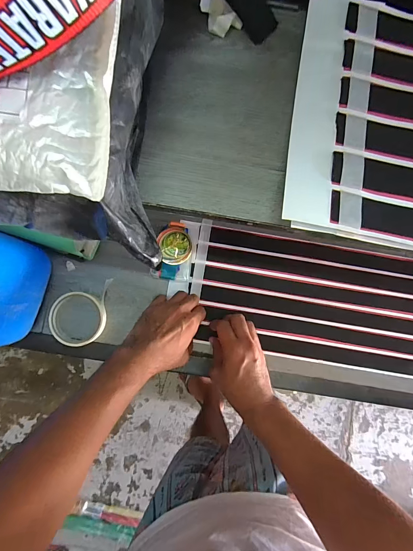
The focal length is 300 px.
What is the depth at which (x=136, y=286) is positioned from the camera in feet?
1.727

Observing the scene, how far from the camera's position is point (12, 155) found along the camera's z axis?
0.141 meters

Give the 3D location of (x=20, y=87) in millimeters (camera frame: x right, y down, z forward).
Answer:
(-89, -90, 141)

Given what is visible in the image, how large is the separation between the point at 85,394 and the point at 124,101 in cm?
30.1

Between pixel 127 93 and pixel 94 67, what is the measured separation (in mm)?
32

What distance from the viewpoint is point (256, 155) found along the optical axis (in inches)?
10.14

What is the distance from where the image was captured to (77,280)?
53.0cm

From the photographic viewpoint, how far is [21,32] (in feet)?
0.392

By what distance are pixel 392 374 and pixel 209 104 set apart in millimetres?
541

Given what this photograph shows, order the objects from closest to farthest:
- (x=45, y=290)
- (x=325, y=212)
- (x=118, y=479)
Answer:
(x=325, y=212), (x=45, y=290), (x=118, y=479)

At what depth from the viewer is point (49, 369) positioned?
4.338 feet

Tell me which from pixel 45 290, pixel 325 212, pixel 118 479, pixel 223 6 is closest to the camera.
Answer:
pixel 325 212

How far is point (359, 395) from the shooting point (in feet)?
1.781

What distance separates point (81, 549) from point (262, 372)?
52.89 inches

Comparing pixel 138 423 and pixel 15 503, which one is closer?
pixel 15 503

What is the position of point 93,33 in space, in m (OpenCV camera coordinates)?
(-0.058, -0.123, 0.151)

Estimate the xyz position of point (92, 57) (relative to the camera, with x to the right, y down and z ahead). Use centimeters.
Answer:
(-5.8, -11.2, 15.2)

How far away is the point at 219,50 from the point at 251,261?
406 millimetres

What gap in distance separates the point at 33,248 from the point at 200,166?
1.031 ft

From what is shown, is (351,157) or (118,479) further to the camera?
(118,479)

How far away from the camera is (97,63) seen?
15.2cm

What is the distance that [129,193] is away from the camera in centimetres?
22.6

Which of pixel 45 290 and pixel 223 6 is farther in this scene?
pixel 45 290
